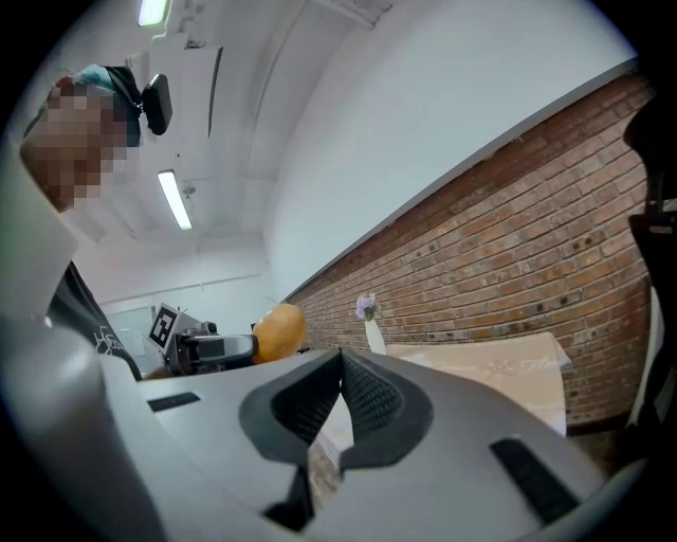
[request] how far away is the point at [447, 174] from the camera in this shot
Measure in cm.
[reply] 52.9 cm
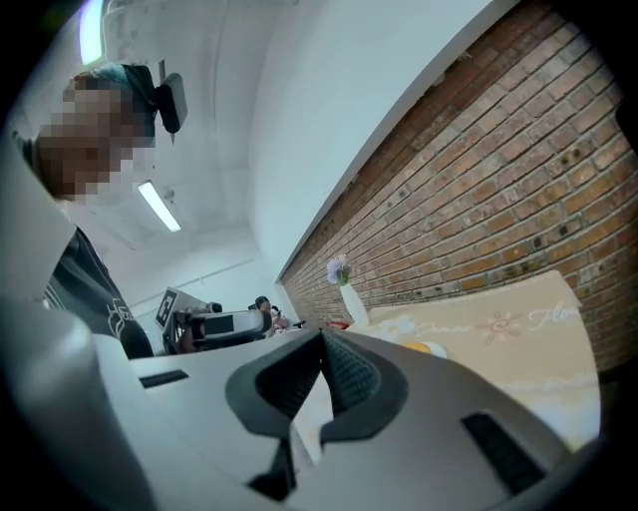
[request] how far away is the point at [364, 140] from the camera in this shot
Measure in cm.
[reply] 52.1 cm
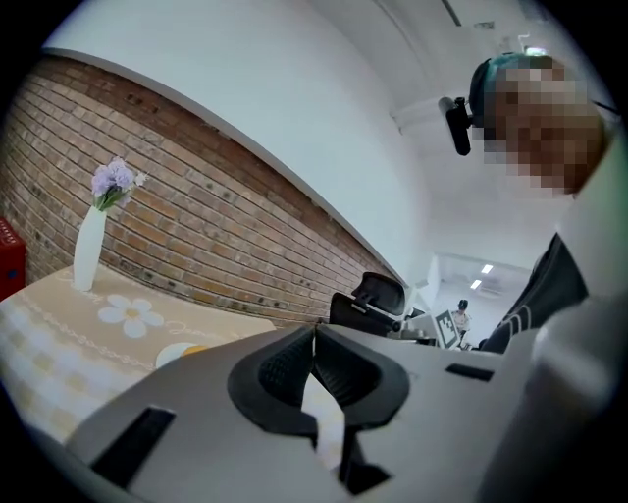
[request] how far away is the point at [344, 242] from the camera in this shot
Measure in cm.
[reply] 114.2 cm
